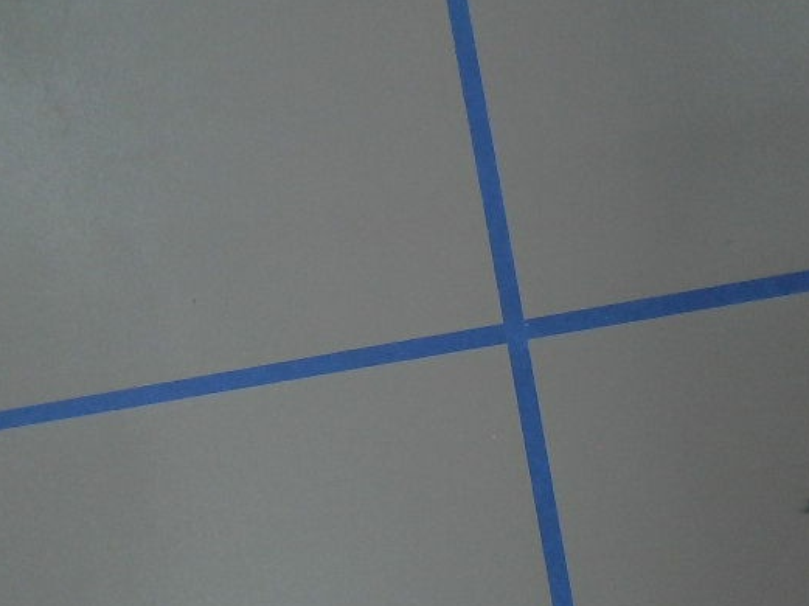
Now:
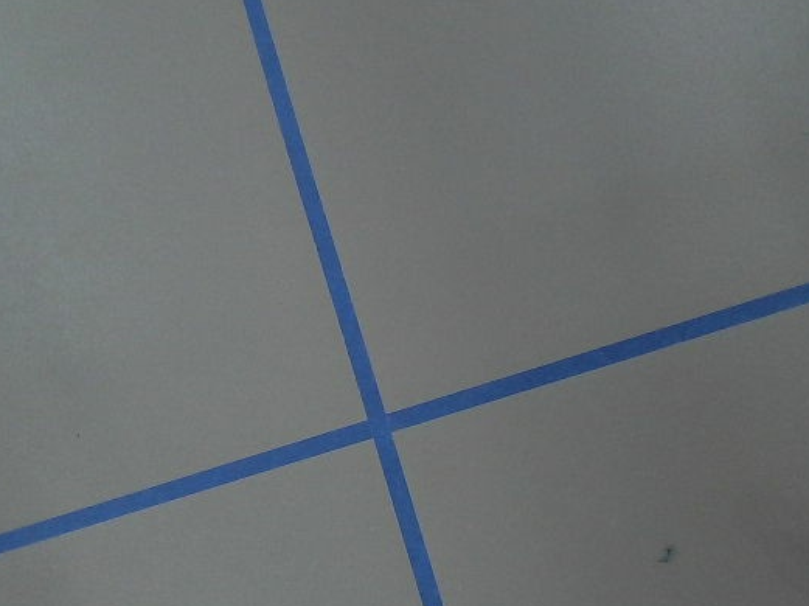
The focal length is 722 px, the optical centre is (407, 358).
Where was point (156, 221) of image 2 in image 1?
[296, 78]
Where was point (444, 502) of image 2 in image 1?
[575, 420]
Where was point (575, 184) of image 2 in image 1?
[773, 87]
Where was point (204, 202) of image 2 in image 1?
[351, 63]
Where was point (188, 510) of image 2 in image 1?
[302, 394]
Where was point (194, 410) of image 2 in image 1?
[319, 291]
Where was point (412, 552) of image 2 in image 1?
[533, 467]
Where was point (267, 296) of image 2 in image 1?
[410, 175]
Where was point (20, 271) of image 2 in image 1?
[146, 118]
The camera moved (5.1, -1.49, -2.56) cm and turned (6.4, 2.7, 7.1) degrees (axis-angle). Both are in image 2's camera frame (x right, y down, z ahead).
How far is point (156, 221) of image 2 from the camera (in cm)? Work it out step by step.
Match in image 1: (296, 78)
Lens distortion: small
Without the rotation = (296, 78) rotated by (-6.4, -2.7, -7.1) degrees = (237, 182)
Parallax in x = 237 - 156 = 81 px
Pixels from centre = 237 - 407 = -170 px
Depth = (focal length * move right - pixels from centre * move ahead) / parallax = (722 * 5.1 - (-170) * (-2.56)) / 81 = (3682.2 - 435.2) / 81 = 3247 / 81 = 40.1 cm
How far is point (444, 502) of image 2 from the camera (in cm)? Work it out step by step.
Match in image 1: (575, 420)
Lens distortion: small
Without the rotation = (575, 420) rotated by (-6.4, -2.7, -7.1) degrees = (553, 482)
Parallax in x = 553 - 444 = 109 px
Pixels from centre = 553 - 407 = 146 px
Depth = (focal length * move right - pixels from centre * move ahead) / parallax = (722 * 5.1 - 146 * (-2.56)) / 109 = (3682.2 - (-373.76)) / 109 = 4055.96 / 109 = 37.2 cm
